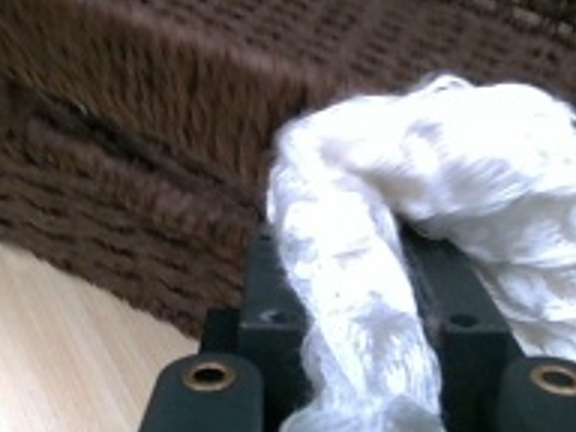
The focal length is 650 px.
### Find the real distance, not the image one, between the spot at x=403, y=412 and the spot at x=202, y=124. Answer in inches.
approx. 3 inches

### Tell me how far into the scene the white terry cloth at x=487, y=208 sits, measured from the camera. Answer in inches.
approx. 3 inches

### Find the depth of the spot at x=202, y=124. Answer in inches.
approx. 5 inches

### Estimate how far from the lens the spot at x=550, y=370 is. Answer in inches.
approx. 3 inches

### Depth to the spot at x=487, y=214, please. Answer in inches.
approx. 3 inches

